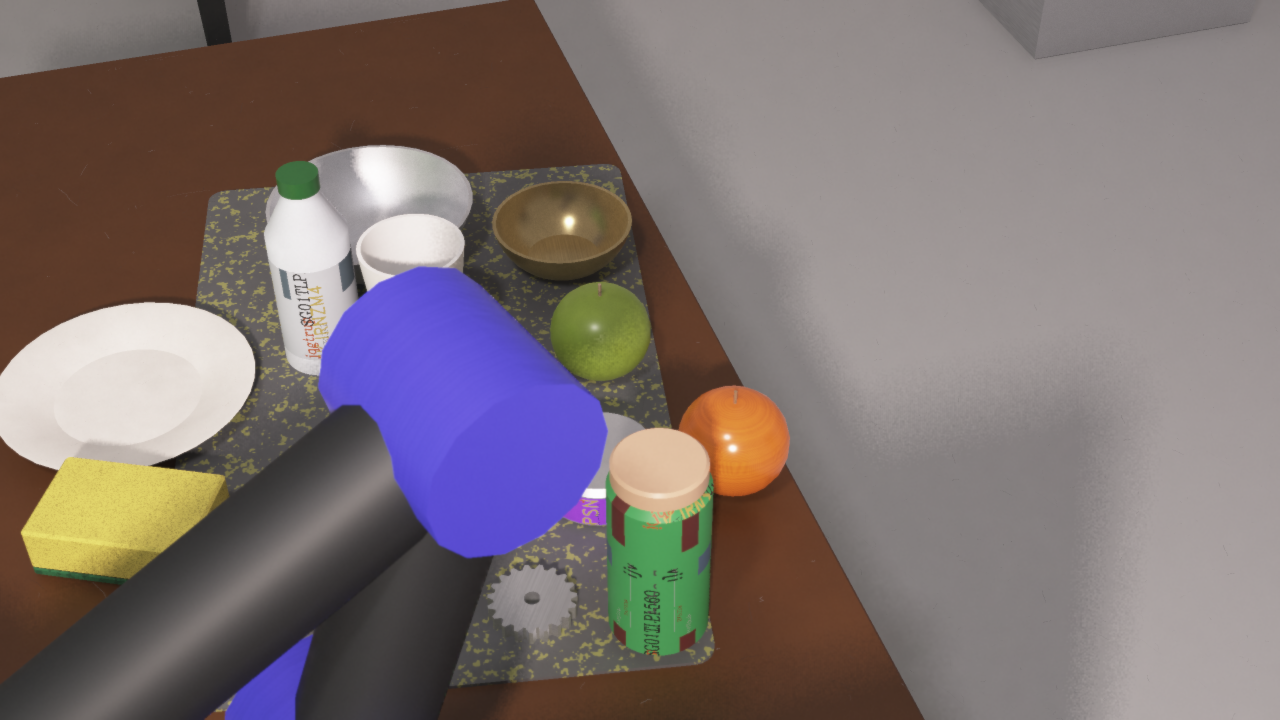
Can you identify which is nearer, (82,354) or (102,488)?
(102,488)

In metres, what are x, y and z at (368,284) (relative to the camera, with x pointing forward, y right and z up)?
(1.218, -0.197, 0.055)

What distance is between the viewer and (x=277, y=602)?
0.69m

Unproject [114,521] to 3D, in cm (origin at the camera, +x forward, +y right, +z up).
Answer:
(110.0, -34.4, -10.6)

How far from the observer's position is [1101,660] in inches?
78.80

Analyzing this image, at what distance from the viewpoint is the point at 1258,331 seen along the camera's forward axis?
2.46m

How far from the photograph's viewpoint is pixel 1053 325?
8.125 ft

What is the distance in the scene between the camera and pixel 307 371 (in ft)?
4.17

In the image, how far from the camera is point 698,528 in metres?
1.00

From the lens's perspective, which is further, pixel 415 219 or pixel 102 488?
pixel 415 219

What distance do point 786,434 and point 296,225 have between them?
1.235 ft

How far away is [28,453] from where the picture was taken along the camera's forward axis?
3.879 ft

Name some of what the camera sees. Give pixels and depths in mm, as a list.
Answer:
- jar (659, 540): 989 mm
- plate (125, 385): 1256 mm

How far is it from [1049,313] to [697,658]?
156.6cm

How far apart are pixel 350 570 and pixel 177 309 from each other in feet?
2.20

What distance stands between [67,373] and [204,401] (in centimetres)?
11.5

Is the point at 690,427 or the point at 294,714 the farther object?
the point at 690,427

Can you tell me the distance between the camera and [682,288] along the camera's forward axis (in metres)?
1.35
